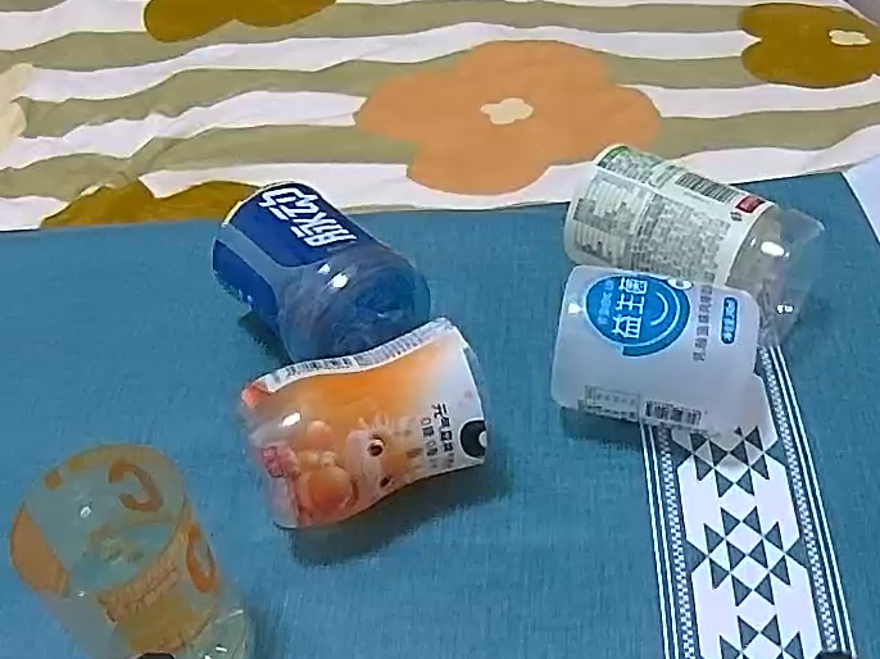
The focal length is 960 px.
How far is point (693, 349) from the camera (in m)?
0.351
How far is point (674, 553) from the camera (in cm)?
35.6
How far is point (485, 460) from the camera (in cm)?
38.8
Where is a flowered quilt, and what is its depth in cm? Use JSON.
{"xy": [426, 62], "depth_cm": 96.8}
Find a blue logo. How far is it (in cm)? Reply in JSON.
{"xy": [640, 310], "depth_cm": 35.7}
